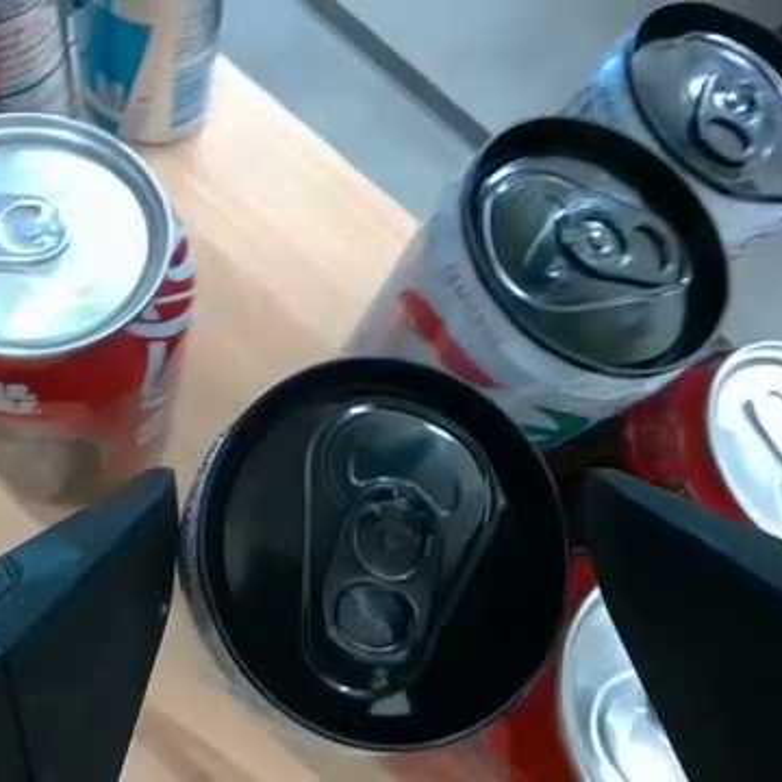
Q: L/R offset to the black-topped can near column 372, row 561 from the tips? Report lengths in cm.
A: left: 0.5 cm
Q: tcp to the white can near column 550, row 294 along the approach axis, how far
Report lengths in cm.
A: 2.6 cm
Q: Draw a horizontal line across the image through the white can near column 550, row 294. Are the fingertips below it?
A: yes
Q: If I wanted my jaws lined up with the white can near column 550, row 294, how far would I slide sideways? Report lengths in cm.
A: right: 2.8 cm
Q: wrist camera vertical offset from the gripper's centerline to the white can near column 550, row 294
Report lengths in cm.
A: up: 2.7 cm
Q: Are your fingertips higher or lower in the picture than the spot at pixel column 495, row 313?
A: lower
